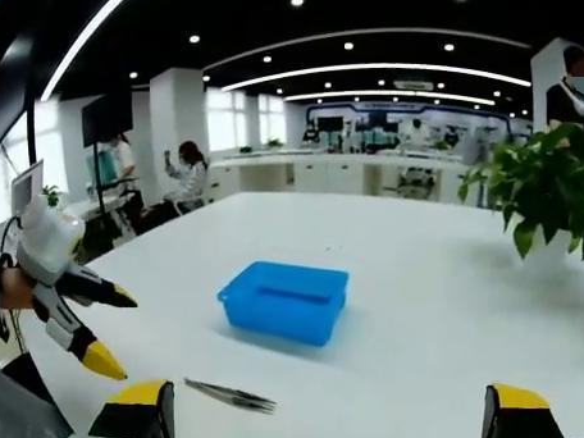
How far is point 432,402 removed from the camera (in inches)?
8.12

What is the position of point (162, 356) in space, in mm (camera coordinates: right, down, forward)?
(-188, 181, 312)

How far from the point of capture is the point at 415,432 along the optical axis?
0.177 meters

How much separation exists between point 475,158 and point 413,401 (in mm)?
3201

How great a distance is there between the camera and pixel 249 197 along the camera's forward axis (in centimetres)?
123.2

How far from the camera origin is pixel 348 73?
5039 mm

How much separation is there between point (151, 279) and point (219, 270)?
0.534 ft

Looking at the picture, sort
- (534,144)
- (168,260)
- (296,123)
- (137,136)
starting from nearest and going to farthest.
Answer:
(534,144)
(168,260)
(137,136)
(296,123)

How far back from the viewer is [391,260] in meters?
0.534

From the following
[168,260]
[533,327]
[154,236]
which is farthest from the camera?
[154,236]

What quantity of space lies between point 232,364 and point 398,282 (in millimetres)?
315

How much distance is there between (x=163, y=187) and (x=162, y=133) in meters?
0.897

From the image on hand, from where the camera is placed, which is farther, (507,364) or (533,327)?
(533,327)

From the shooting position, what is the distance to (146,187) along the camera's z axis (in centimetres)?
445.9

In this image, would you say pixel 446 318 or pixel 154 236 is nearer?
pixel 446 318

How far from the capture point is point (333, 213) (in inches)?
34.87

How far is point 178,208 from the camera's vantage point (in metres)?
2.284

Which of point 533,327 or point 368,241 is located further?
point 368,241

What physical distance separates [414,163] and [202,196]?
6.982ft

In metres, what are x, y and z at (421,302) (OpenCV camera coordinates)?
(0.206, 0.131, 0.381)

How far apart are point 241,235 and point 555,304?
2.537 feet

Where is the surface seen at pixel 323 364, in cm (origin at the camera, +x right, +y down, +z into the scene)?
(3.4, 17.2, 28.8)

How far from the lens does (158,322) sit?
0.388 meters
